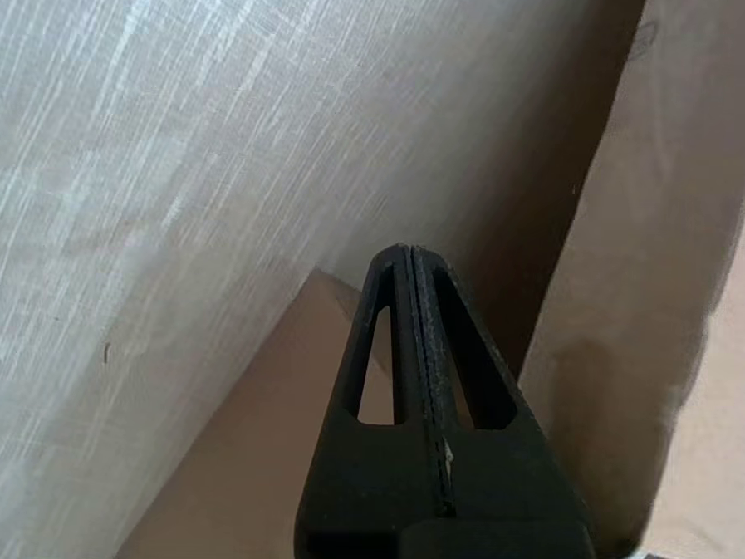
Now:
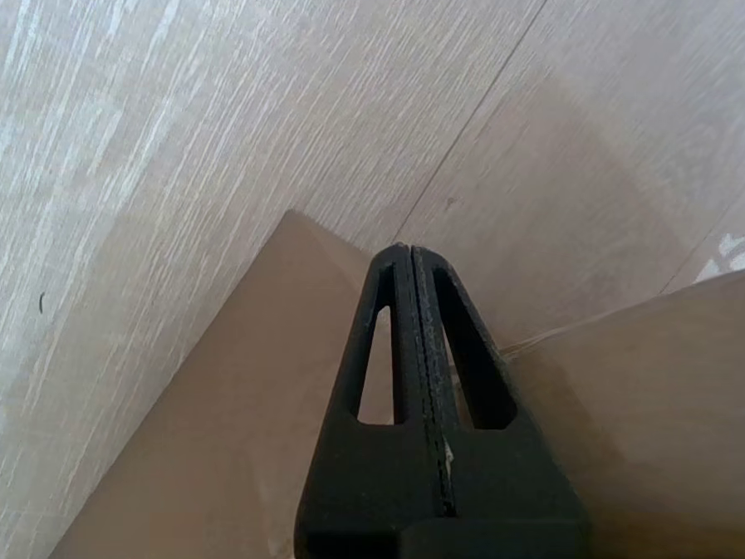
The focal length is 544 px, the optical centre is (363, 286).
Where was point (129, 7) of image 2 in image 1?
[218, 59]
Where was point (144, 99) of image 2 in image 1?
[224, 150]
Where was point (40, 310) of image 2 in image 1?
[104, 360]
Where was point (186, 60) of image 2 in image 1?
[269, 111]
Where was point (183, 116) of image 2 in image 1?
[261, 167]
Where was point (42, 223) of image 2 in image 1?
[114, 273]
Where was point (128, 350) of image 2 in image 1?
[188, 399]
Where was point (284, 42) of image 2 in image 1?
[366, 94]
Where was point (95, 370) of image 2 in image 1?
[153, 420]
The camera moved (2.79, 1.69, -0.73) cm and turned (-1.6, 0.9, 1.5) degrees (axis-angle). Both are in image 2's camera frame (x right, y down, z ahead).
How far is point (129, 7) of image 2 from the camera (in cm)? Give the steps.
Match in image 1: (218, 59)
Lens distortion: small
With the camera's turn undone = (218, 59) rotated by (1.6, -0.9, -1.5) degrees = (201, 44)
Disparity in x = 201 - 129 = 72 px
Pixels from centre = 201 - 363 = -162 px
Depth = (focal length * move right - pixels from centre * move ahead) / disparity = (544 * 2.79 - (-162) * (-0.73)) / 72 = (1517.76 - 118.26) / 72 = 1399.5 / 72 = 19.4 cm
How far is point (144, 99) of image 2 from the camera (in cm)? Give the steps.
Match in image 1: (224, 150)
Lens distortion: small
With the camera's turn undone = (224, 150) rotated by (1.6, -0.9, -1.5) degrees = (210, 137)
Disparity in x = 210 - 144 = 66 px
Pixels from centre = 210 - 363 = -153 px
Depth = (focal length * move right - pixels from centre * move ahead) / disparity = (544 * 2.79 - (-153) * (-0.73)) / 66 = (1517.76 - 111.69) / 66 = 1406.07 / 66 = 21.3 cm
